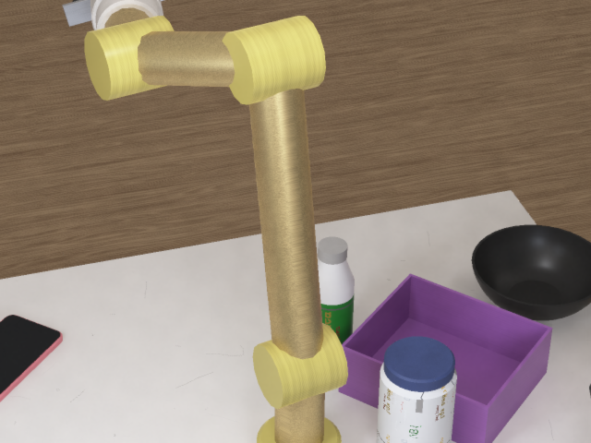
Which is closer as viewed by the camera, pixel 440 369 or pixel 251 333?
pixel 440 369

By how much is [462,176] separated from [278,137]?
2.184 m

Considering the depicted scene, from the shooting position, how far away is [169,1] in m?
4.139

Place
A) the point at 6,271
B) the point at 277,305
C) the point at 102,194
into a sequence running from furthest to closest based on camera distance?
the point at 102,194
the point at 6,271
the point at 277,305

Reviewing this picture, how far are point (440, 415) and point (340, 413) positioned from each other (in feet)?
0.501

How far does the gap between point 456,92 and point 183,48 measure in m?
2.491

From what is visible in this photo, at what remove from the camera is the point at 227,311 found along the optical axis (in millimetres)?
1710

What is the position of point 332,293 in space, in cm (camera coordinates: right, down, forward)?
(3.8, 7.3, 157.5)

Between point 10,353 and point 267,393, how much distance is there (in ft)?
1.096

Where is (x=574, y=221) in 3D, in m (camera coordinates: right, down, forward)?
(0.599, -0.001, 3.334)

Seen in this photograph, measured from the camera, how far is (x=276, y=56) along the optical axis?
128.2 centimetres

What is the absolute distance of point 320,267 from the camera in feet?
5.159

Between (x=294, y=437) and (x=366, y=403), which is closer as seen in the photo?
(x=294, y=437)

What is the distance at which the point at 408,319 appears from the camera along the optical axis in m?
1.696

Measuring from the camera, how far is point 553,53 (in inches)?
154.53

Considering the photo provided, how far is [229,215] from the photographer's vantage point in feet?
10.958

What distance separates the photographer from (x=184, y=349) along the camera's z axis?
1.657 metres

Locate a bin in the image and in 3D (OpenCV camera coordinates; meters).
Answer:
[473, 344], at (0.190, 0.132, 1.663)
